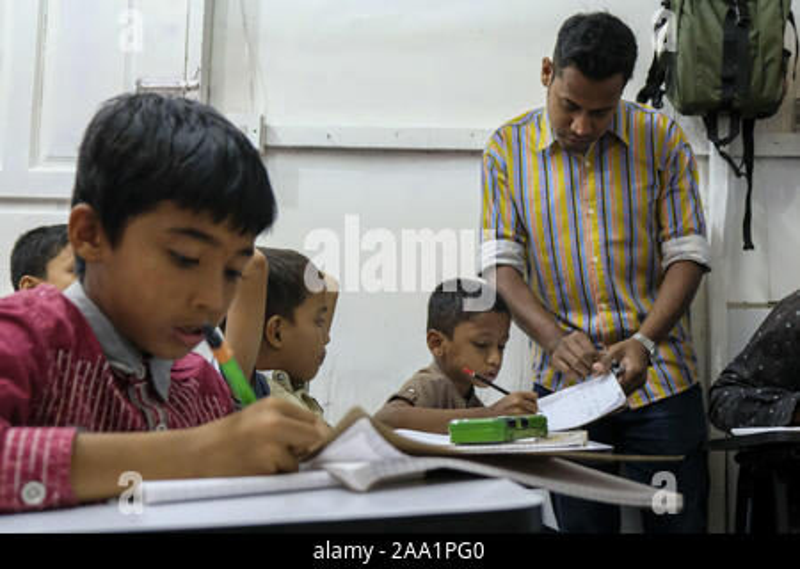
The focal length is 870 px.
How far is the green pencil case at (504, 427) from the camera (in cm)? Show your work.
Edges: (448, 433), (548, 427)
Real size ≈ 16.0 cm
Apparent size = √((548 - 448)² + (433 - 427)²) = 100 px
Distance from the camera = focal length × real size / apparent size = 870 × 16.0 / 100 = 139.2 cm
